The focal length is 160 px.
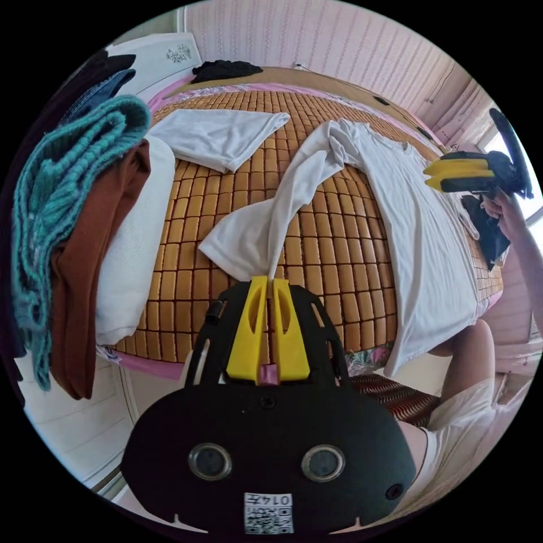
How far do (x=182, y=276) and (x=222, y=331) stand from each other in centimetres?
15.1

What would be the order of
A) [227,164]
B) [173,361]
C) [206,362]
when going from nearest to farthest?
[206,362]
[173,361]
[227,164]

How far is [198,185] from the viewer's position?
22.0 cm

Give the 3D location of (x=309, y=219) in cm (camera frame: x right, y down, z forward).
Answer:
(5.2, -8.4, 21.9)

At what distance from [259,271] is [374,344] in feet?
0.619

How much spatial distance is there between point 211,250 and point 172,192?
14.3cm

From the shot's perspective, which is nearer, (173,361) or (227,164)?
(173,361)

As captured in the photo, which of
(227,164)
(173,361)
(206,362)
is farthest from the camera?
(227,164)

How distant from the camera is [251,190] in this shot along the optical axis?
0.221 m

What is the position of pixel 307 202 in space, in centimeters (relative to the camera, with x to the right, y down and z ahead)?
(4.8, -10.7, 21.1)

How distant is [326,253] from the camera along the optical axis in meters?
0.211

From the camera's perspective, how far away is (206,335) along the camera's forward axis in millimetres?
73

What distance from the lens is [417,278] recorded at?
0.691 feet

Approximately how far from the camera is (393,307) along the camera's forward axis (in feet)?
0.658

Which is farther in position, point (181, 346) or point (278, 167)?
point (278, 167)

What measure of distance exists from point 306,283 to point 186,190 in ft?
0.786

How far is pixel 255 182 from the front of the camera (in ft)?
0.736

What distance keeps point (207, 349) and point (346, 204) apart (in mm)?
269

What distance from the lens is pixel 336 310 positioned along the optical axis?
19.6 cm

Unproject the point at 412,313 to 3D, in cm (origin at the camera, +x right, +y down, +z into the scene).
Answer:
(22.2, 5.7, 19.4)

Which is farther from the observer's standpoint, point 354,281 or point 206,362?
point 354,281

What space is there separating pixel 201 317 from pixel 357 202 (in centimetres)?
29.8

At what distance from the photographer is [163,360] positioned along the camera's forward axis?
0.545 ft
